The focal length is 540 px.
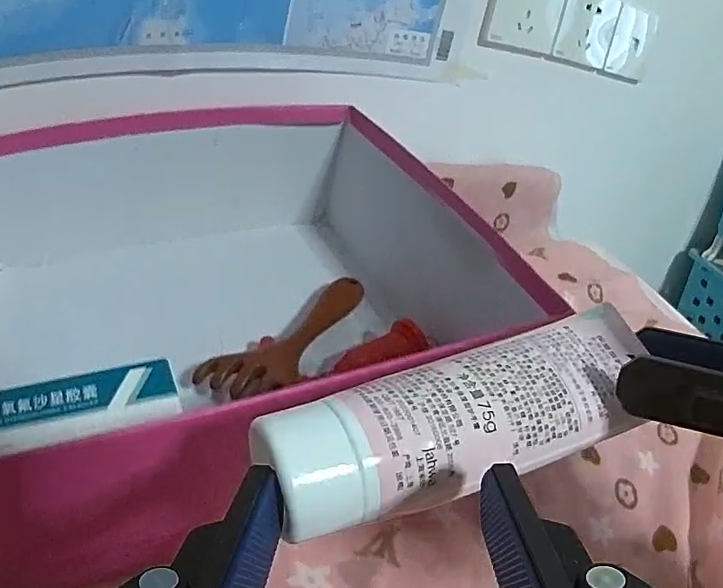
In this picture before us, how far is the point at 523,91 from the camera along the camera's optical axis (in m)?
0.478

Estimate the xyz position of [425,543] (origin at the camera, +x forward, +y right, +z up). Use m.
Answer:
(0.243, 0.031, -0.122)

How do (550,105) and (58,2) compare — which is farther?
(550,105)

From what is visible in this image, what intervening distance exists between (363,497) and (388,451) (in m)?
0.013

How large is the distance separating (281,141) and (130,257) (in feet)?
0.446

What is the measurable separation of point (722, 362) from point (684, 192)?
672 millimetres

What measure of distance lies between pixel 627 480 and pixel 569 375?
0.621 ft

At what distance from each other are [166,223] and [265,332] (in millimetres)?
116

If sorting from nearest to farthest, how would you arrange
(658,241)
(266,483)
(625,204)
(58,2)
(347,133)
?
(266,483) < (58,2) < (347,133) < (625,204) < (658,241)

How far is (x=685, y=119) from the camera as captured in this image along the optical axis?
60.6 cm

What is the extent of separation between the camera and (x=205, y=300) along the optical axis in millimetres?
346

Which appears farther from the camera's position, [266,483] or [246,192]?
[246,192]

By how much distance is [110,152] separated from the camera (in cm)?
31.4

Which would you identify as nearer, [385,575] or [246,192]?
[385,575]

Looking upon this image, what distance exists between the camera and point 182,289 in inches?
13.72

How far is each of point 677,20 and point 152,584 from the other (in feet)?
2.267

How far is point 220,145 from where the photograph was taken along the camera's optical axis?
35.2 cm

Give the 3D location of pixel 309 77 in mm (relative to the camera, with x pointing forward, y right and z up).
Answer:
(388, -41, 166)

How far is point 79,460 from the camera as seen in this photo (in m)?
0.139

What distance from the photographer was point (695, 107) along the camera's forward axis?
600 millimetres

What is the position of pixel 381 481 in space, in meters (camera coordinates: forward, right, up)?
(0.122, 0.005, -0.044)

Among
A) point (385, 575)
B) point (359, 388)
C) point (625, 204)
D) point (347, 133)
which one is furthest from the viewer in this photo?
point (625, 204)

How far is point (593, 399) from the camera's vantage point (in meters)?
0.153
